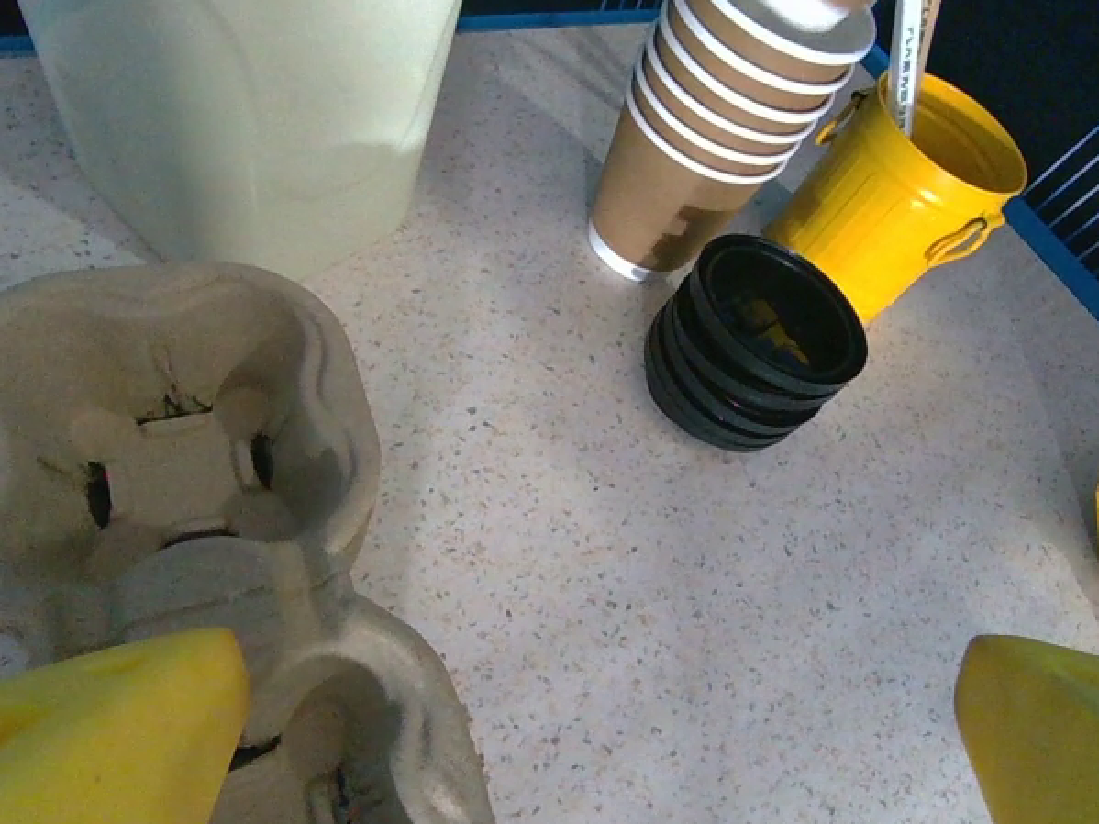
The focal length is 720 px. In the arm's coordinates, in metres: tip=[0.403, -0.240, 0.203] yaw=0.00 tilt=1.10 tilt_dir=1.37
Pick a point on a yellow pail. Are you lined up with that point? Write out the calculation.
Yellow pail: at (890, 208)
Where the gripper would land if lowered vertically: (450, 767)
Error right in the image ≈ 0.199 m
Error up in the image ≈ 0.274 m
Image right, in the arm's axes = (cos(yaw), sin(yaw)) = (cos(0.00), sin(0.00)) = (1.000, 0.000)
Image up, in the arm's axes = (-sin(yaw), cos(yaw)) = (0.000, 1.000)
Move = error right × image right + error up × image up = 0.199 × (1.000, 0.000) + 0.274 × (0.000, 1.000) = (0.199, 0.274) m
Goal = tip + move = (0.403, -0.240) + (0.199, 0.274) = (0.602, 0.034) m
Distance to move = √(0.199² + 0.274²) = 0.339 m
Lined up (within 0.02 m)? 0.339 ≥ 0.02, so no
